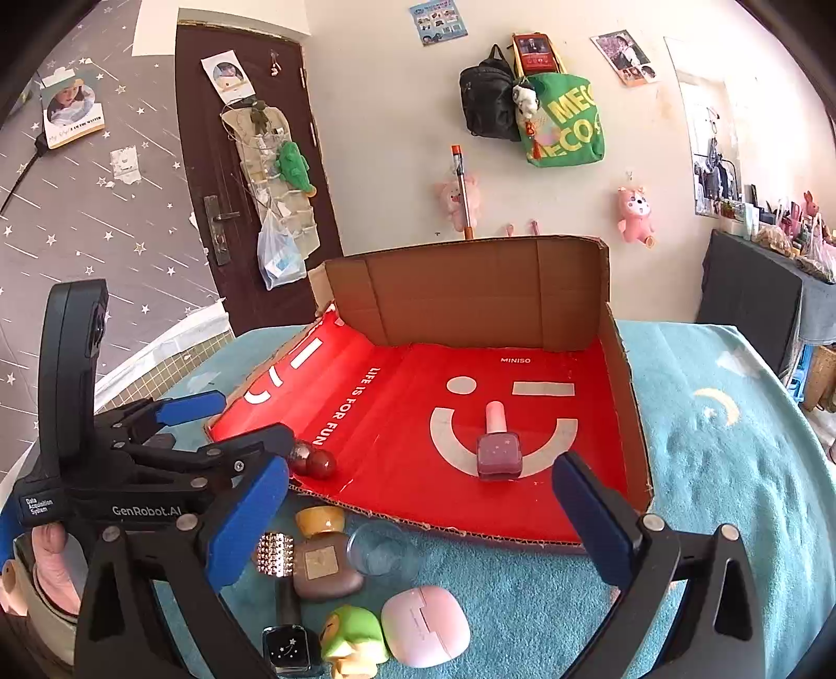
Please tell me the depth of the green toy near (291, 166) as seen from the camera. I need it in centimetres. I'd estimate 105.2 cm.
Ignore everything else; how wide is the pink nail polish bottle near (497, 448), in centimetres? Probably around 3.2 cm.
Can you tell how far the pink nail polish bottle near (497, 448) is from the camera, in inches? About 9.1 in from the camera.
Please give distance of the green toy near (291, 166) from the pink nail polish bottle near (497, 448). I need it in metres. It's about 1.326 m.
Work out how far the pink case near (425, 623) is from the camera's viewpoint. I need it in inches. Maybe 5.1 in.
